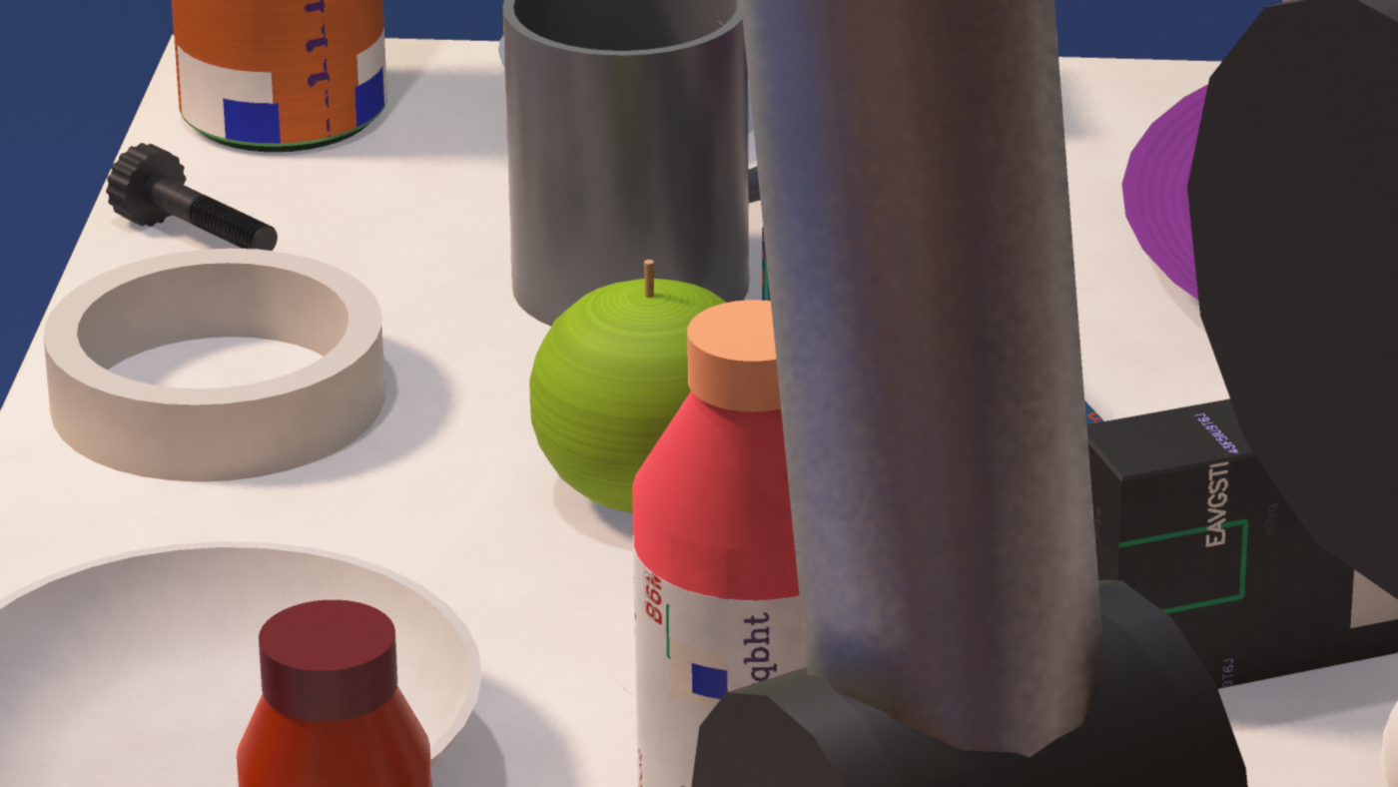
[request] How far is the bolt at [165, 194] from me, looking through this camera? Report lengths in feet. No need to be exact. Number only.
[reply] 5
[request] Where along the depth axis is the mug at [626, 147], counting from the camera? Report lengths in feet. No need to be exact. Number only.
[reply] 4
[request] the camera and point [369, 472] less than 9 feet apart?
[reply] Yes
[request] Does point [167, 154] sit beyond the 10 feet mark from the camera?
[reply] No
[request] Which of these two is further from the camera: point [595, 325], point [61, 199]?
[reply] point [61, 199]
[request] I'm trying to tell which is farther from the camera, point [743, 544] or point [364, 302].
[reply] point [364, 302]
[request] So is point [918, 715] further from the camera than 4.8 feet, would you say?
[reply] No
